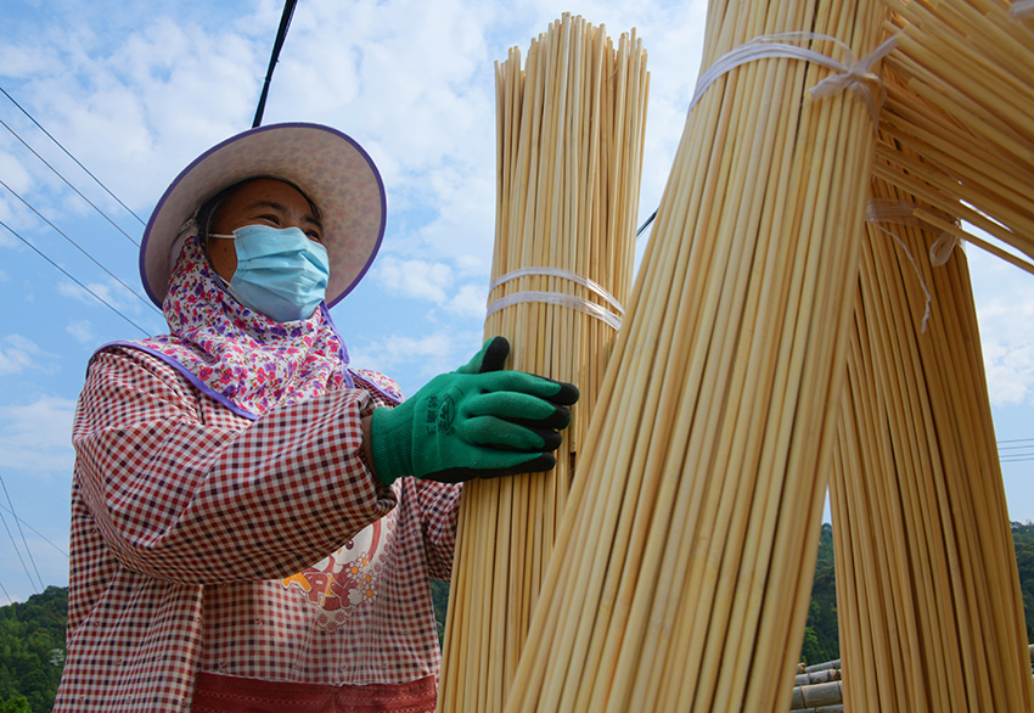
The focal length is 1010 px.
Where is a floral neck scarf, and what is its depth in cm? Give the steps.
Location: (246, 346)
Edges: (163, 309), (397, 399)
Size in the image = √((397 - 163)² + (399 - 309)²) = 251 px
Physical size ≈ 30.0 cm
Depth = focal length × physical size / size in the image = 1010 × 30.0 / 251 = 120.7 cm
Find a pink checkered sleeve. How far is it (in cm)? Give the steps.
Location: (217, 476)
Edges: (76, 447), (387, 510)
Size in the image = √((387 - 76)² + (510 - 447)²) = 317 px
Physical size ≈ 28.7 cm
Depth = focal length × physical size / size in the image = 1010 × 28.7 / 317 = 91.4 cm
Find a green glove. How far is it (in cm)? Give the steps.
Location: (472, 422)
Edges: (370, 447), (577, 398)
Size in the image = √((577 - 370)² + (447 - 398)²) = 213 px
Physical size ≈ 16.9 cm
Depth = focal length × physical size / size in the image = 1010 × 16.9 / 213 = 80.1 cm
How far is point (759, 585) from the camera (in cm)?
57.8
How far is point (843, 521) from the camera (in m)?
0.83
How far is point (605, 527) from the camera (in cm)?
61.0
